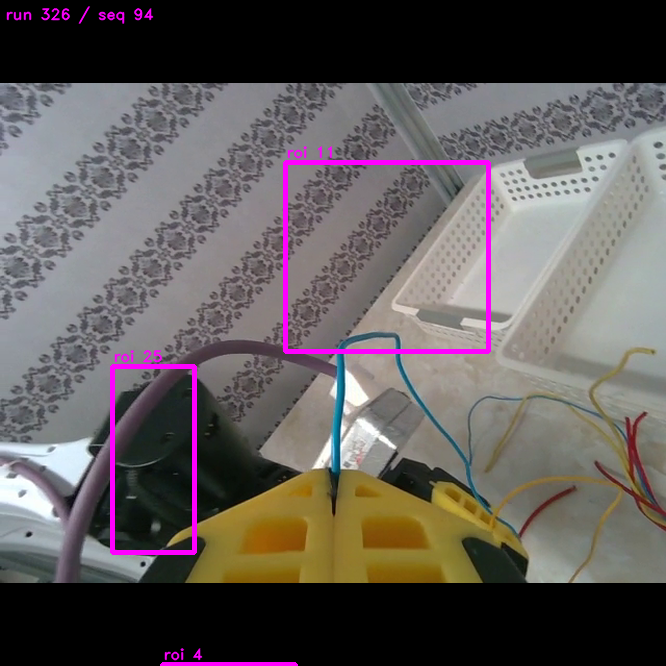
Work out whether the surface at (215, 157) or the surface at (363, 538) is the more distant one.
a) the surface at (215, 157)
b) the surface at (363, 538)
a
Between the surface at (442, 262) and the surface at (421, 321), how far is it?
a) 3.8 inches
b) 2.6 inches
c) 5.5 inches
c
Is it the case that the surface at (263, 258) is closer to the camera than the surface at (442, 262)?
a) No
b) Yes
a
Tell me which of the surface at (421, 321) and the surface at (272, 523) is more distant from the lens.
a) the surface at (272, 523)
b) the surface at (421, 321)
b
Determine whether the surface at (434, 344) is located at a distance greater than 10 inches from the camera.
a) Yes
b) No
a
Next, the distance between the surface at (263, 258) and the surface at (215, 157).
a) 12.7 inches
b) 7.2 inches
b
